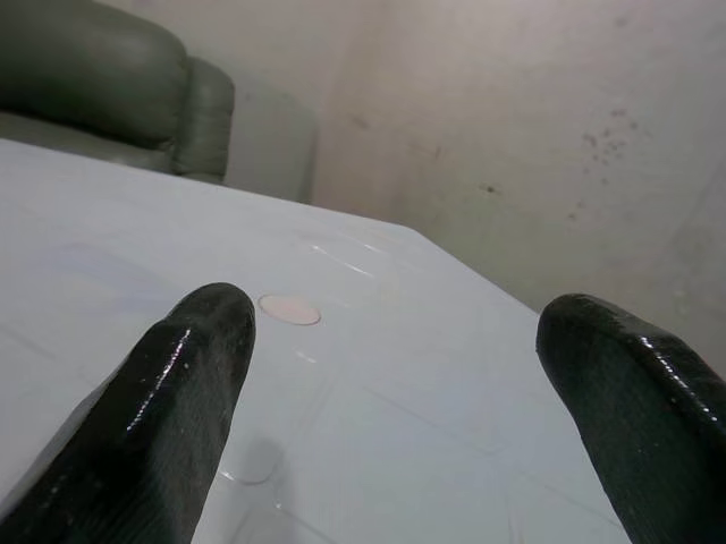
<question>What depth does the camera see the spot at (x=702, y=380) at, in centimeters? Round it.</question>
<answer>6</answer>
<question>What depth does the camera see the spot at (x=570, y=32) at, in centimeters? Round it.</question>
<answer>89</answer>
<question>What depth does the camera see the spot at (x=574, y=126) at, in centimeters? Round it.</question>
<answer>86</answer>
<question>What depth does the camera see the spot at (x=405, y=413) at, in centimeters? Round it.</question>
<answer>29</answer>
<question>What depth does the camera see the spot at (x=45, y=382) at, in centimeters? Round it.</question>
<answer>21</answer>
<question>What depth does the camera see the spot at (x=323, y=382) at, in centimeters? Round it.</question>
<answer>29</answer>
